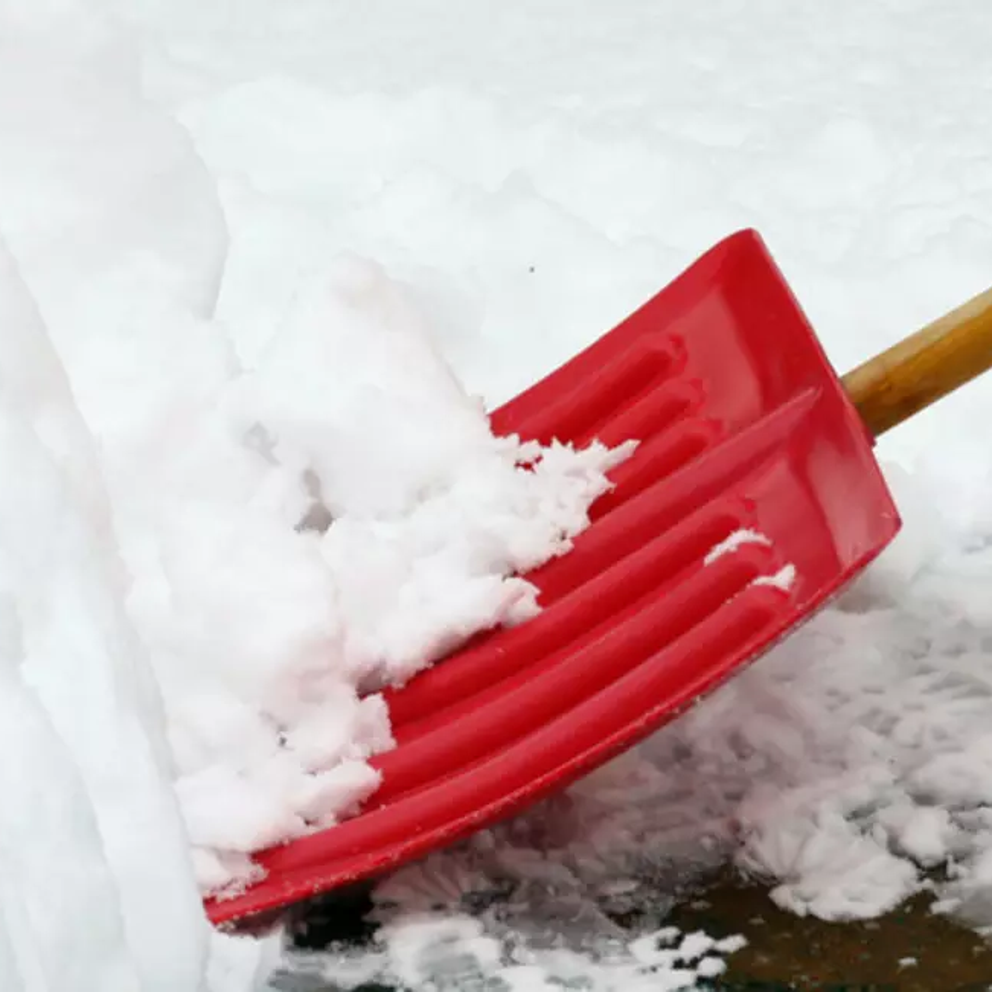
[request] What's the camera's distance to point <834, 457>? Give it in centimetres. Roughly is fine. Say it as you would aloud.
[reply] One hundred eighteen centimetres
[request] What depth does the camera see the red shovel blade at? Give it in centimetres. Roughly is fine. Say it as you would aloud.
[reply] One hundred nineteen centimetres
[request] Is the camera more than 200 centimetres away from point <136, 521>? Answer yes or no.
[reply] No
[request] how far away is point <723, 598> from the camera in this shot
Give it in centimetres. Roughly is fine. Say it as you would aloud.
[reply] One hundred sixteen centimetres
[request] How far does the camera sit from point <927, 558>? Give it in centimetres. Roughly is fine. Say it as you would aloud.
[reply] One hundred thirty-two centimetres
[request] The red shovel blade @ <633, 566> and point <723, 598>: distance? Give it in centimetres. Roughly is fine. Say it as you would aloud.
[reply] Five centimetres
